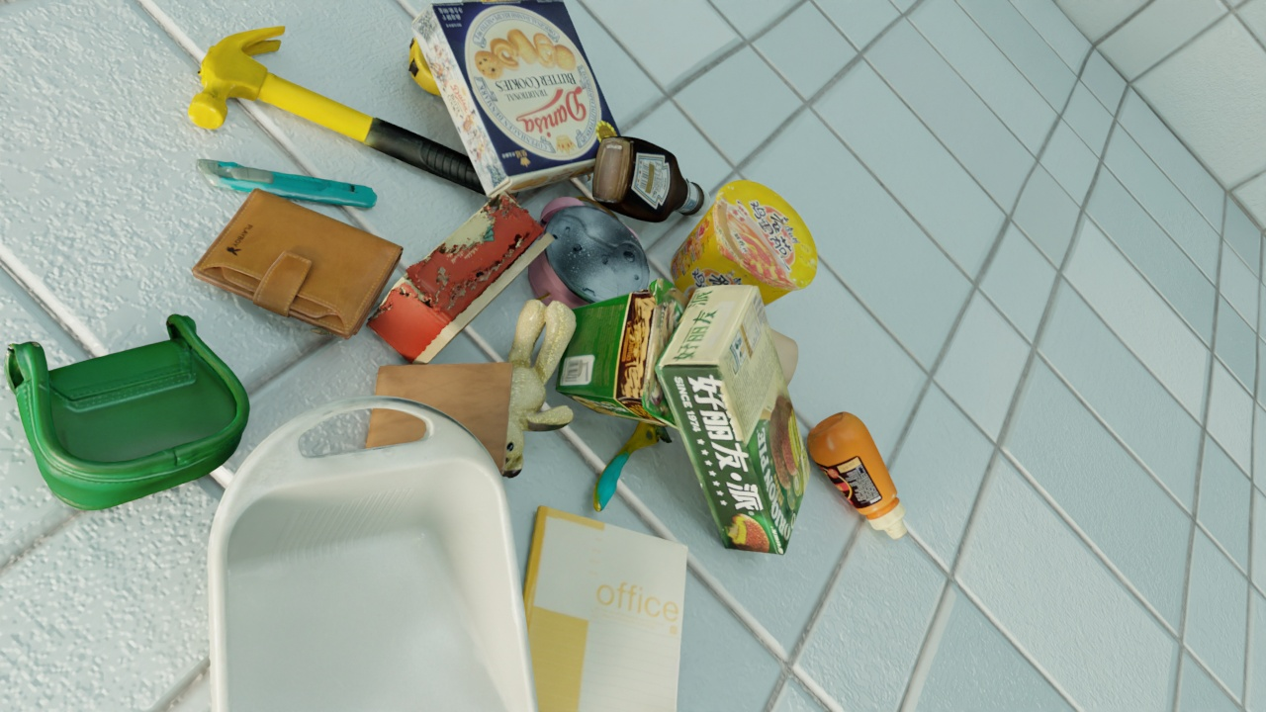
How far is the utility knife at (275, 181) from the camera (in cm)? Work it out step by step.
Edges: (201, 170), (376, 200)
True size across the line of sight ≈ 15.5 cm
Size in pixels = sqrt((376 - 201)^2 + (200 - 170)^2) = 178 px
Focal length ≈ 910 px
Depth = focal length * true size / size in pixels = 910 * 15.5 / 178 = 79.2 cm
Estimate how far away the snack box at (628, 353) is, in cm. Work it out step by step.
Edges: (658, 278), (657, 426)
True size across the line of sight ≈ 13.3 cm
Size in pixels = sqrt((658 - 657)^2 + (426 - 278)^2) = 148 px
Depth = focal length * true size / size in pixels = 910 * 13.3 / 148 = 81.8 cm
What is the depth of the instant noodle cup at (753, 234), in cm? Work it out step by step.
Edges: (672, 257), (818, 257)
True size across the line of sight ≈ 16.1 cm
Size in pixels = 818 - 672 = 146 px
Depth = focal length * true size / size in pixels = 910 * 16.1 / 146 = 100.3 cm
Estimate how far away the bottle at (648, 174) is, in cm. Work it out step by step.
Edges: (592, 192), (704, 192)
True size across the line of sight ≈ 12.1 cm
Size in pixels = 704 - 592 = 112 px
Depth = focal length * true size / size in pixels = 910 * 12.1 / 112 = 98.3 cm
